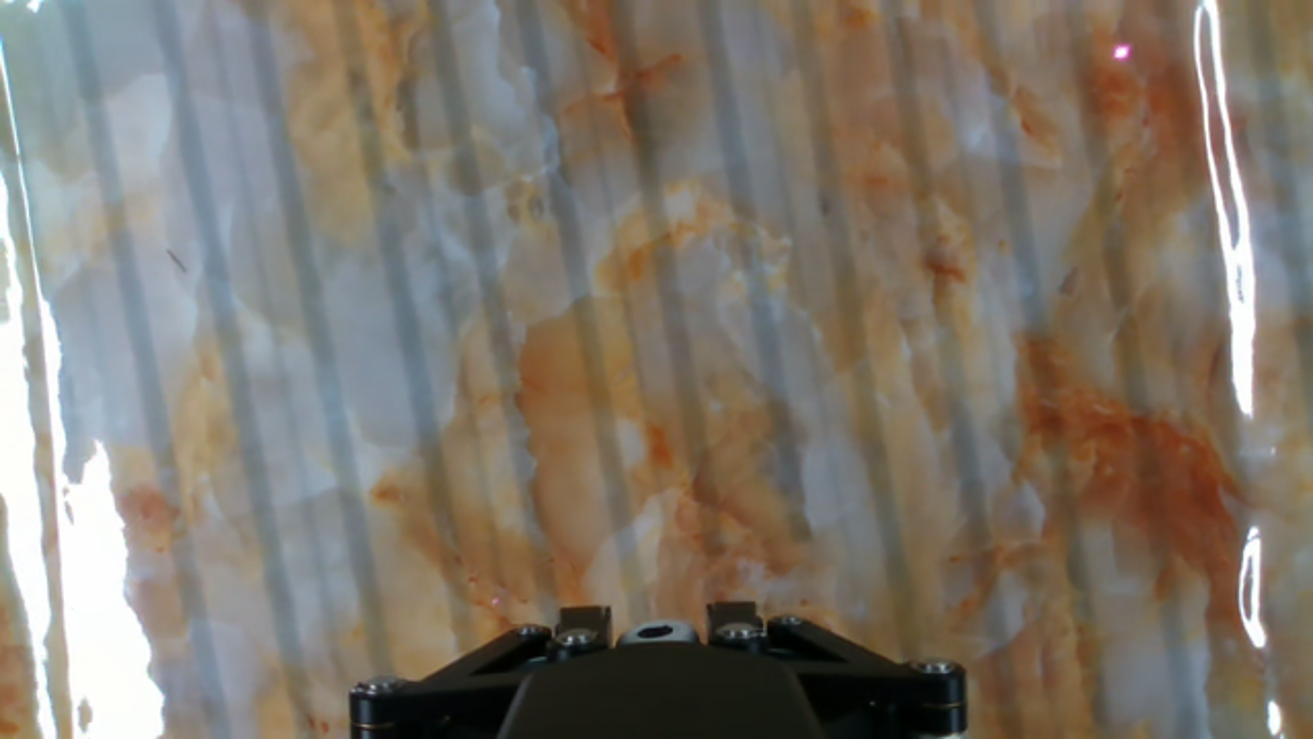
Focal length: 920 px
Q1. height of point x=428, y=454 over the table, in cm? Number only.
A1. 0.0

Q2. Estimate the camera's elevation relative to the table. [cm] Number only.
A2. 42.2

